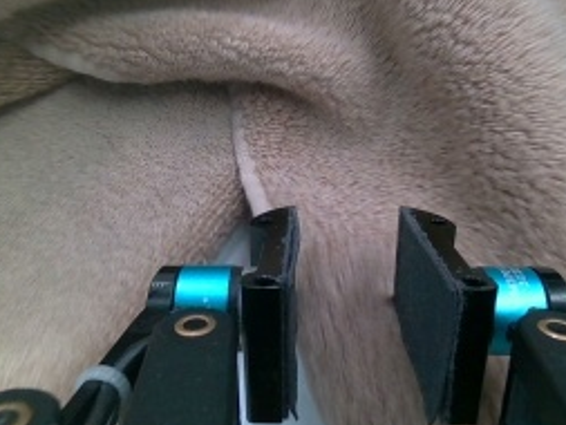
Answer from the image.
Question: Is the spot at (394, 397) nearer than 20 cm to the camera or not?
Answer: Yes

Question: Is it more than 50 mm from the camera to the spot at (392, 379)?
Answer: Yes

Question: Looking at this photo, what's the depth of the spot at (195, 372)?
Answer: Its depth is about 6.2 cm.

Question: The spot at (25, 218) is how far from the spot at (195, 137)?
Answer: My estimate is 5.6 cm.

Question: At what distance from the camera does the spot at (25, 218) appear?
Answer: The camera is 14.2 cm from the spot at (25, 218).

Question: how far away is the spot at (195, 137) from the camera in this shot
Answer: Approximately 16.2 cm.

